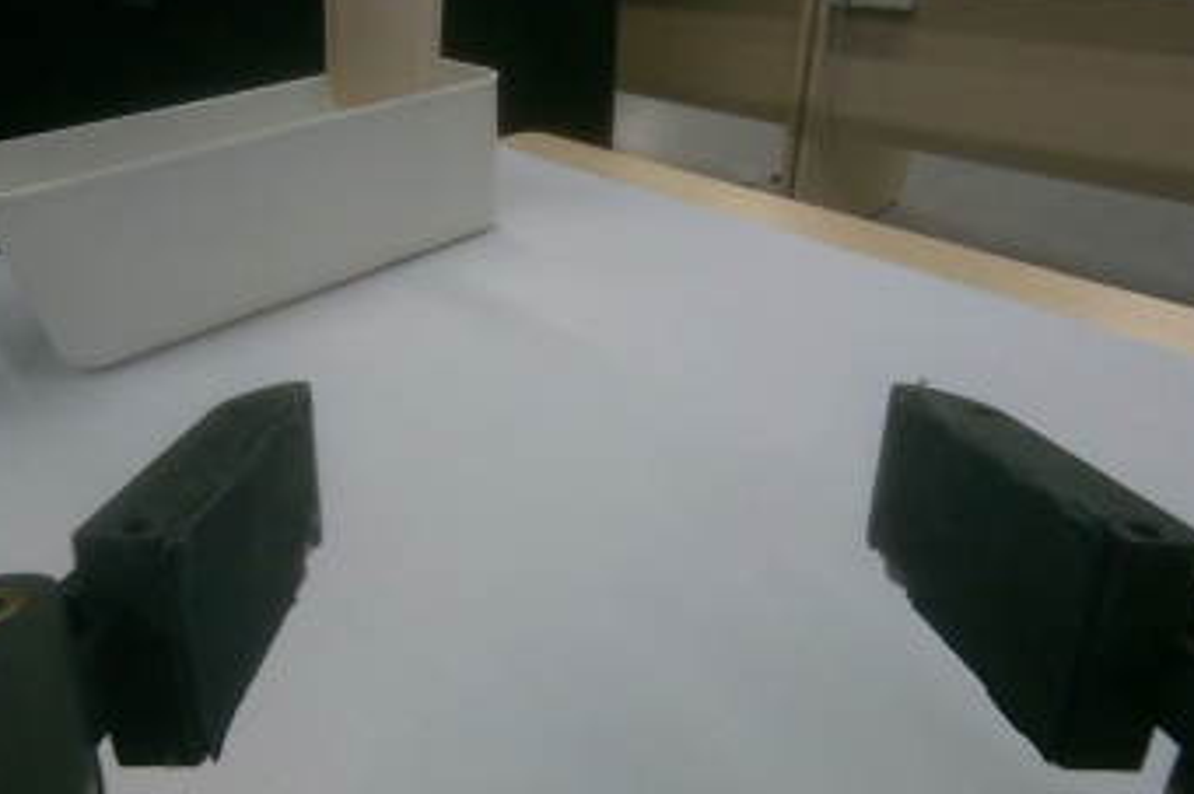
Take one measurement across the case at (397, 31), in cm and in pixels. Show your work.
Real size: about 6.7 cm
Edges: (327, 31), (439, 31)
Size in pixels = 439 - 327 = 112 px
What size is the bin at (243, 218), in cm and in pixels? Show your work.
Real size: about 25.7 cm
Edges: (8, 263), (495, 161)
Size in pixels = sqrt((495 - 8)^2 + (263 - 161)^2) = 498 px
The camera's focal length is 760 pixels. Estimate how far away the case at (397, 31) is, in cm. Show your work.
Distance from the camera = focal length * real size / size in pixels = 760 * 6.7 / 112 = 45.5 cm
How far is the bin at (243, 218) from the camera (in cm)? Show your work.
Distance from the camera = focal length * real size / size in pixels = 760 * 25.7 / 498 = 39.2 cm
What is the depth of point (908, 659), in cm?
21.7
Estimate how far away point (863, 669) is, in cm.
21.5
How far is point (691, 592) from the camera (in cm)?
24.1
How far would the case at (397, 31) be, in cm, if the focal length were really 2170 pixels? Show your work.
Distance from the camera = focal length * real size / size in pixels = 2170 * 6.7 / 112 = 129.8 cm
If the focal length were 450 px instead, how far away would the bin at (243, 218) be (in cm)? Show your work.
Distance from the camera = focal length * real size / size in pixels = 450 * 25.7 / 498 = 23.2 cm
